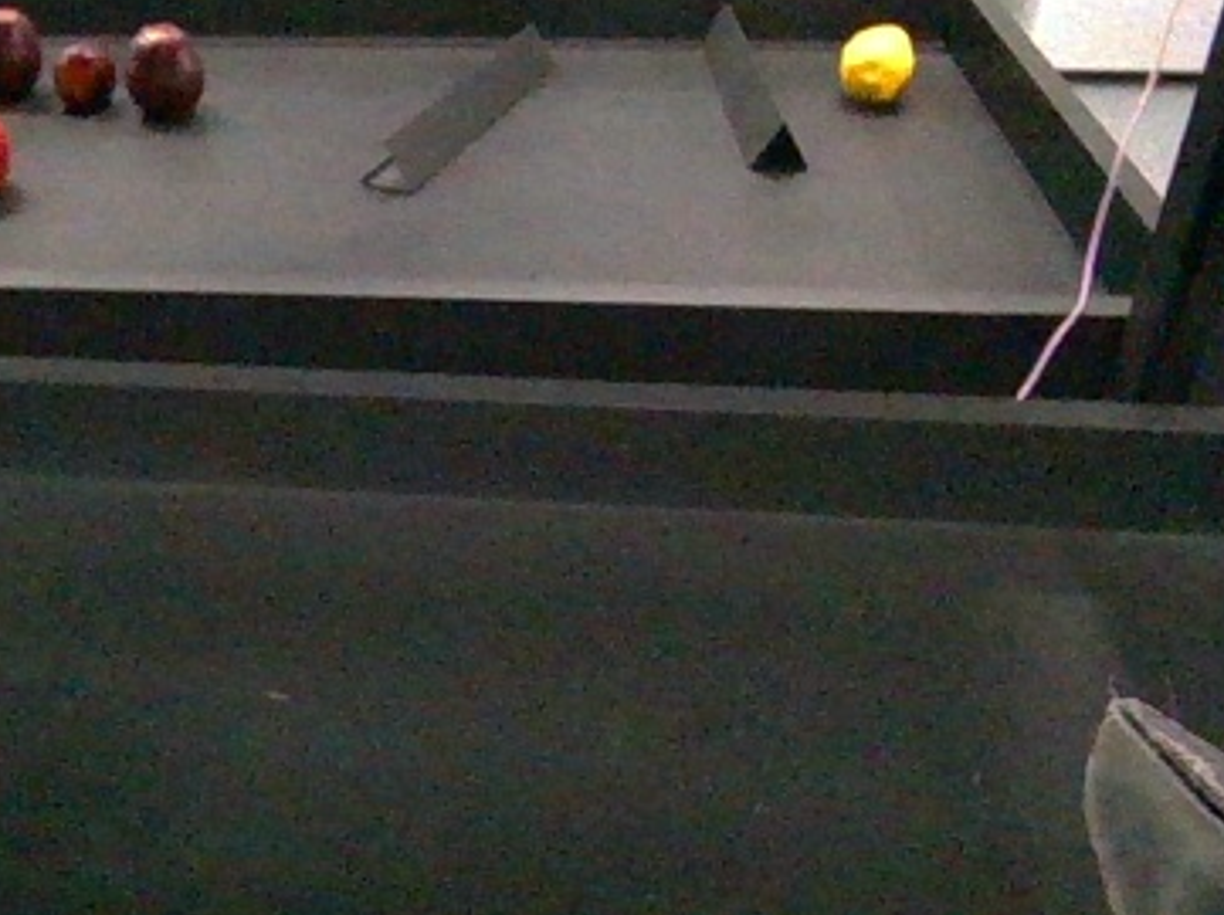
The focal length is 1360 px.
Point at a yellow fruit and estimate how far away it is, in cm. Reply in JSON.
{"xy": [879, 62], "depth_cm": 129.3}
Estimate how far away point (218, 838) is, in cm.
60.3
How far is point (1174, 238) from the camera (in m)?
0.746
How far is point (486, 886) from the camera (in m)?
0.580
